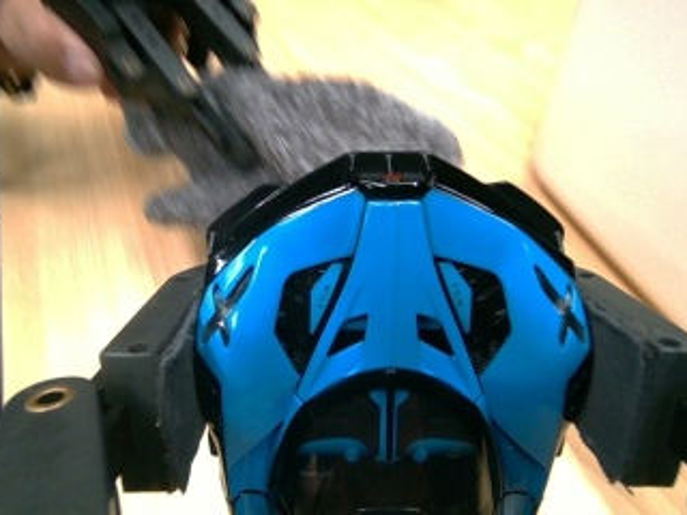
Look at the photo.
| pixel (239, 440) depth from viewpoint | 7.3 cm |
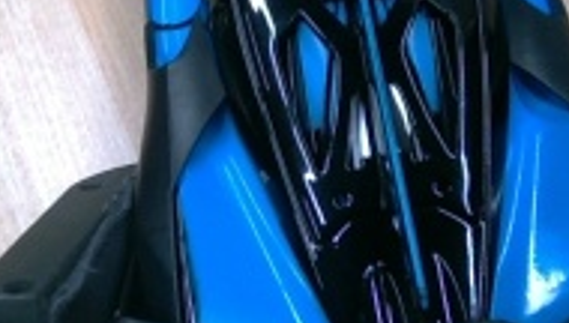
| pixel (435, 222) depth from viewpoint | 7.2 cm |
